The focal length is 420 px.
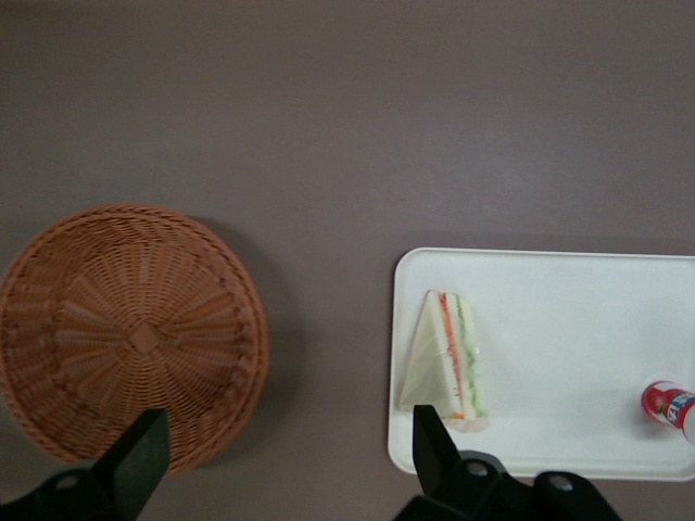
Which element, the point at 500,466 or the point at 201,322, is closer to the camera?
the point at 500,466

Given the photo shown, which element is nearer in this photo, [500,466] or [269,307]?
[500,466]

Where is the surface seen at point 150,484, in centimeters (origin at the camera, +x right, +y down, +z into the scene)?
(-6.1, 6.6, 12.7)

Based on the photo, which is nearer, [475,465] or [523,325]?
[475,465]

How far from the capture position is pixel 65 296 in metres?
0.477

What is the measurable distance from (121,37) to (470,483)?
56.8 centimetres

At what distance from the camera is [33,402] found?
1.487ft

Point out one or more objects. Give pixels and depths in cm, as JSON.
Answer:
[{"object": "sandwich", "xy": [447, 356], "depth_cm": 46.3}]

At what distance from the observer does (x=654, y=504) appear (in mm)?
502

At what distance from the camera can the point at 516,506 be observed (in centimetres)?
9.7

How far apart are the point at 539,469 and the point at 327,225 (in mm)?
384

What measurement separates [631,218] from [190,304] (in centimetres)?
51.6

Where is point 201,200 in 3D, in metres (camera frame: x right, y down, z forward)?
(-0.171, -0.076, 0.484)

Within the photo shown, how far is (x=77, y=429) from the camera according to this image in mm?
464

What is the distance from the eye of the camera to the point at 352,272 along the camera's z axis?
0.489 metres

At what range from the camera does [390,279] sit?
490mm

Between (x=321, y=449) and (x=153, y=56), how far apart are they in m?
0.496

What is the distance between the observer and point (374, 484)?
1.649 feet
